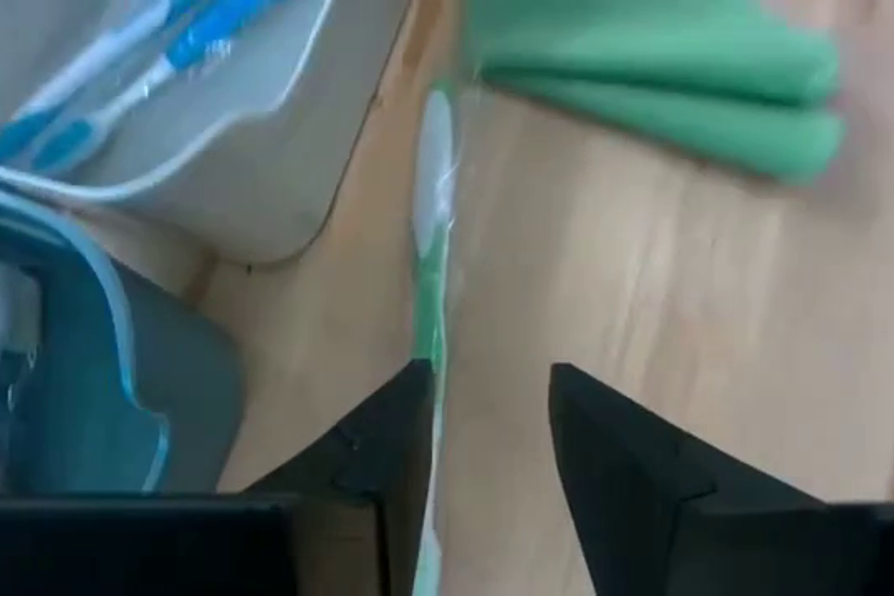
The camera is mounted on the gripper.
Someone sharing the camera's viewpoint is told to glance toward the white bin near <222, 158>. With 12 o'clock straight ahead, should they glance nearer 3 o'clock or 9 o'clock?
9 o'clock
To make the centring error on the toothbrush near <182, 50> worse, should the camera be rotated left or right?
right
